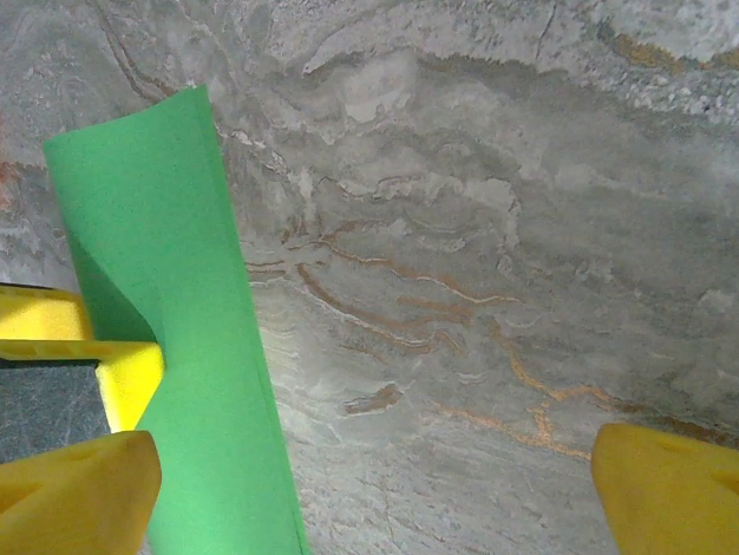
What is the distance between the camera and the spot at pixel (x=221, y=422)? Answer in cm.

19.2 cm from the camera.

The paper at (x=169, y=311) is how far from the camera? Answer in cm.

Depth: 19.6 cm.

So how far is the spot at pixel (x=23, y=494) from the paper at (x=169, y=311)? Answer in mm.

Estimated: 130 mm.

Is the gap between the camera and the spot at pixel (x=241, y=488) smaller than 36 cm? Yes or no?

Yes

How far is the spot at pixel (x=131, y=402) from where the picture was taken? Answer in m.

The spot at pixel (x=131, y=402) sits about 0.169 m away.

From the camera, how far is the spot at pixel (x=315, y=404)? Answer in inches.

6.4 in.

